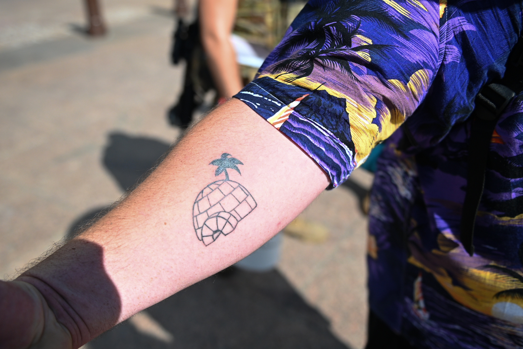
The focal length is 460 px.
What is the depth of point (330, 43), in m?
0.451
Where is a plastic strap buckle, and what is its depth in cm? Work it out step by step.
Position in the image: (492, 101)
Endpoints: (476, 116), (507, 87)
Apparent span = √((507 - 476)² + (116 - 87)²) = 42 px
Physical span ≈ 4.6 cm
Depth = focal length · physical span / apparent span = 460 · 4.6 / 42 = 50.4 cm
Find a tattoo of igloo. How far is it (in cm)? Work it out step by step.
Position in the image: (222, 203)
Endpoints: (206, 245), (237, 160)
Apparent span = √((237 - 206)² + (245 - 160)²) = 90 px
Physical span ≈ 8.8 cm
Depth = focal length · physical span / apparent span = 460 · 8.8 / 90 = 45.0 cm
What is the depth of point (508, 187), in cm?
54.1
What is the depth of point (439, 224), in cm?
63.4
